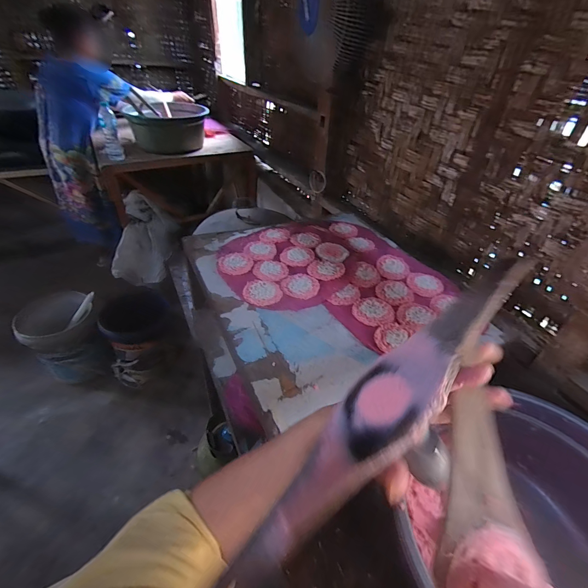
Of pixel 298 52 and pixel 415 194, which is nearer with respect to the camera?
pixel 415 194

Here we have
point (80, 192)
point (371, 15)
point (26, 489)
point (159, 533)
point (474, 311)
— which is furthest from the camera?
point (80, 192)

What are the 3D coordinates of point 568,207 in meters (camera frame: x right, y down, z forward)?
(0.566, -0.179, 0.642)

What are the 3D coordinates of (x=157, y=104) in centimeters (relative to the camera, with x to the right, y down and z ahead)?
(-74.3, -103.2, 169.2)

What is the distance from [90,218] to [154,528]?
80.19 inches

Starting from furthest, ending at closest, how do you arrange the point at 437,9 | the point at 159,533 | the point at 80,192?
the point at 80,192 → the point at 437,9 → the point at 159,533

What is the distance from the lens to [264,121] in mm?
1743

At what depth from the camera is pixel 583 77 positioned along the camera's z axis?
0.569 metres

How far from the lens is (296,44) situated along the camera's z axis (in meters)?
1.353

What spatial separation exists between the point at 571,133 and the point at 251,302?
0.703 metres

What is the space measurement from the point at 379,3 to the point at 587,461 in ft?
3.997

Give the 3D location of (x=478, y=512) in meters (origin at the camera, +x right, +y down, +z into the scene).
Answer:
(0.113, 0.133, 0.190)

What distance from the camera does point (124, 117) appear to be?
141.6cm

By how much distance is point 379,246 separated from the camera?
82.7 centimetres

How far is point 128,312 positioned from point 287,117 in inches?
48.41

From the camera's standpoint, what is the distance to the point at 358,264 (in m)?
0.738

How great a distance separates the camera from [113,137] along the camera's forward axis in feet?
4.386

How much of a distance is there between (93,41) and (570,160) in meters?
1.904

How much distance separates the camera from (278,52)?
1.475 metres

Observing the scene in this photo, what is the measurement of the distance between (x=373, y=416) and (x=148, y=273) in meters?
1.689

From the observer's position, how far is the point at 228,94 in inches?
82.30

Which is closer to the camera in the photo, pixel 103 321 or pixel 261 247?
pixel 261 247
